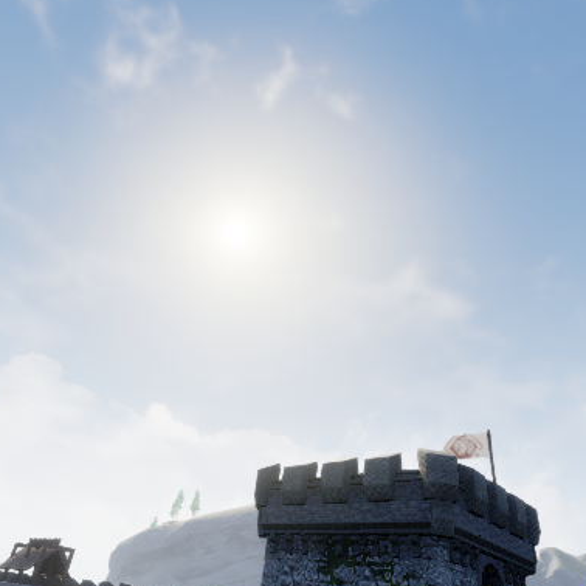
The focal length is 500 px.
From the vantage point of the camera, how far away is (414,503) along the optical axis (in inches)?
881

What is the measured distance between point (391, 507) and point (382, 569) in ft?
8.26

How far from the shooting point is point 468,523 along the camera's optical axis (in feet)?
75.1

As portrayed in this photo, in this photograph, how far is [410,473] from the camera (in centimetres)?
2322

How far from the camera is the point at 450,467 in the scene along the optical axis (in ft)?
73.1

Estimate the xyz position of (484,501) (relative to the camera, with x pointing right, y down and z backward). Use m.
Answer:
(8.76, 9.55, -23.65)

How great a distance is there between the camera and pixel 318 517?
82.4ft

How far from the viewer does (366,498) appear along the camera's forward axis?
929 inches

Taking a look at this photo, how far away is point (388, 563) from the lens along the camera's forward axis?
22395 mm

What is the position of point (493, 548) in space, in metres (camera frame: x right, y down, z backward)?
(9.38, 11.93, -24.30)

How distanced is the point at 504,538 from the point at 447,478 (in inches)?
260

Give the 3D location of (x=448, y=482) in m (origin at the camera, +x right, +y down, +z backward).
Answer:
(6.62, 8.09, -21.91)

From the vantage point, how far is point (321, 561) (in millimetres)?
24431

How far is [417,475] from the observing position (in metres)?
22.9

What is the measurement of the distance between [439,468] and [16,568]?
43491 mm
